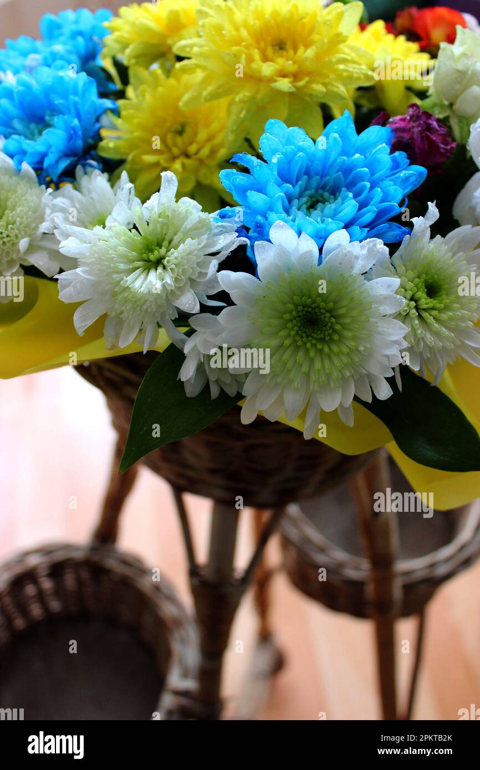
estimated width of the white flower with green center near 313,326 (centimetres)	7.2
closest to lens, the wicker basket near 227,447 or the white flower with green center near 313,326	white flower with green center
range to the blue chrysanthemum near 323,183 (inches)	17.6
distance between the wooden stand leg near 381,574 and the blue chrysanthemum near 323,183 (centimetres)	35.9
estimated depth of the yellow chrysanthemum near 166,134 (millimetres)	497
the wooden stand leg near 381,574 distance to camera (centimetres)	73.0
